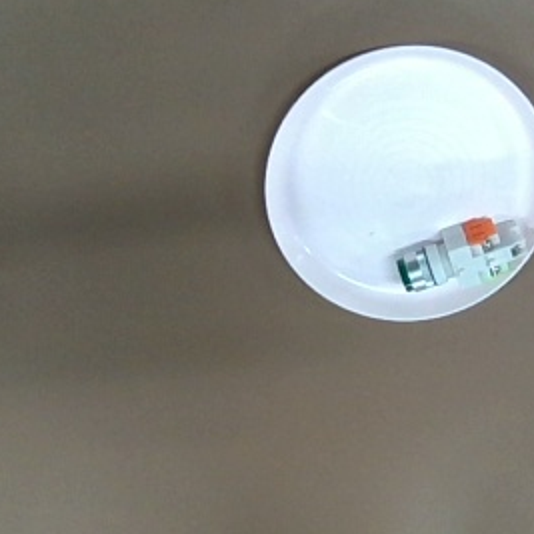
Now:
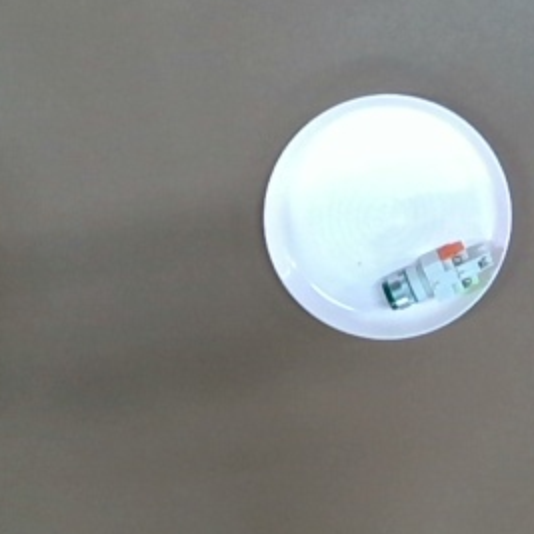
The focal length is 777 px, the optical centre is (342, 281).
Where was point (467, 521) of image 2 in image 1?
[459, 495]
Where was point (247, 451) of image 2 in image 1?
[230, 420]
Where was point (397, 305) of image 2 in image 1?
[412, 286]
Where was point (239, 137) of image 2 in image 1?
[238, 78]
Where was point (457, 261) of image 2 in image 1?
[487, 246]
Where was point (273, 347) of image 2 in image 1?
[265, 316]
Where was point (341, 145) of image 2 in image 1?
[362, 98]
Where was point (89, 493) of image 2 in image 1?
[53, 454]
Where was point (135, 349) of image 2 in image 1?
[106, 310]
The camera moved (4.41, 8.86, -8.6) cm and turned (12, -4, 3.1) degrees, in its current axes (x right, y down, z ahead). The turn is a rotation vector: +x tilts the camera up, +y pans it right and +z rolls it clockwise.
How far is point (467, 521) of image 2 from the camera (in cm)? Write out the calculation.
Same point in image 1: (459, 495)
Lens distortion: small
Corrected for the turn = (459, 495) rotated by (-12, 4, -3.1) degrees = (545, 679)
Parallax in y = 679 - 521 = 158 px
Pixels from centre = 679 - 281 = 398 px
Depth = (focal length · move down - pixels from centre · move ahead) / parallax = (777 · 8.86 - 398 · (-8.6)) / 158 = (6884.22 - (-3422.8)) / 158 = 10307.02 / 158 = 65.2 cm
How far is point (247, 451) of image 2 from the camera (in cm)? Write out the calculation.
Same point in image 1: (230, 420)
Lens distortion: small
Corrected for the turn = (230, 420) rotated by (-12, 4, -3.1) degrees = (292, 600)
Parallax in y = 600 - 451 = 149 px
Pixels from centre = 600 - 281 = 319 px
Depth = (focal length · move down - pixels from centre · move ahead) / parallax = (777 · 8.86 - 319 · (-8.6)) / 149 = (6884.22 - (-2743.4)) / 149 = 9627.62 / 149 = 64.6 cm
